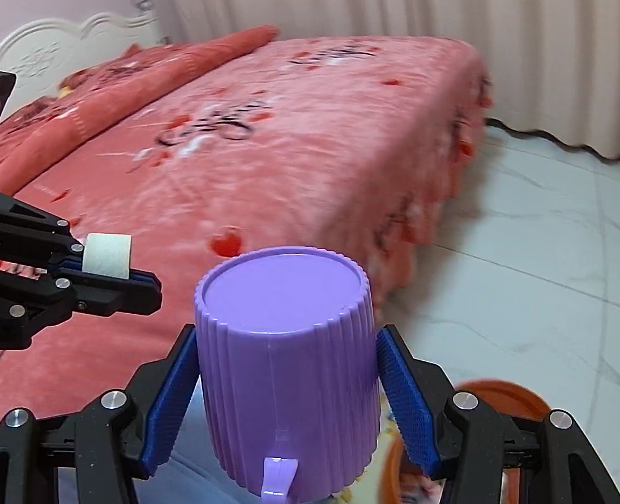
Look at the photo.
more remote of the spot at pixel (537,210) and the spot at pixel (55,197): spot at pixel (537,210)
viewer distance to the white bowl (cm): Not in this picture.
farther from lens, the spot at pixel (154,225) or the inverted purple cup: spot at pixel (154,225)
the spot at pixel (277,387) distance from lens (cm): 9.1
